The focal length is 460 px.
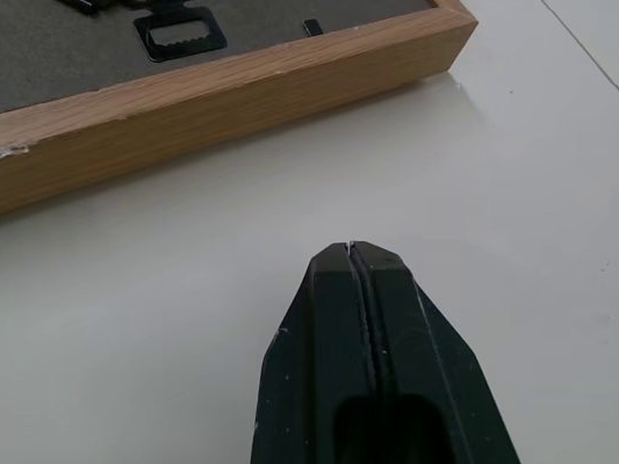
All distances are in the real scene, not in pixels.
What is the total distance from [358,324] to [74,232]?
0.298 feet

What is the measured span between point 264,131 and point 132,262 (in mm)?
59

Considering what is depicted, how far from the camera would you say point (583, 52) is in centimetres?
21.0

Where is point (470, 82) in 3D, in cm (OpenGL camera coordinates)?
(6.5, 6.1, -18.3)

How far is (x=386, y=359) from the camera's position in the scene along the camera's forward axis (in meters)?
0.063

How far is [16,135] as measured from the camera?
10.4cm

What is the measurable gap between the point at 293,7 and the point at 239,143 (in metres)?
0.051

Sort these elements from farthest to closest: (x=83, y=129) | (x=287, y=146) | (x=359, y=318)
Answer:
1. (x=287, y=146)
2. (x=83, y=129)
3. (x=359, y=318)

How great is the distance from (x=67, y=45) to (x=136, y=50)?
1.8 centimetres

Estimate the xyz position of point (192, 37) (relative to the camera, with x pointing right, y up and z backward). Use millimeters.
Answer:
(-36, 59, -136)

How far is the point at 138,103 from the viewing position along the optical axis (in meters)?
0.114

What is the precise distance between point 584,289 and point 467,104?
0.079m

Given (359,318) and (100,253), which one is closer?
(359,318)

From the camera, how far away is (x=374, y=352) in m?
0.064

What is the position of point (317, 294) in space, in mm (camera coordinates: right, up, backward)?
(1, -10, -72)

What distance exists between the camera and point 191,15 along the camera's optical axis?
14.0cm

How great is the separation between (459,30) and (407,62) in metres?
0.022

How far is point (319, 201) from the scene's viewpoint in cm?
14.4

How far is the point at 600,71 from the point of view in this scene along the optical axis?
20.8 centimetres

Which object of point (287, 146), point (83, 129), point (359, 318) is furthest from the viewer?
point (287, 146)

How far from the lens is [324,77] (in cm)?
14.0

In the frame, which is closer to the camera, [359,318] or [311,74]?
[359,318]
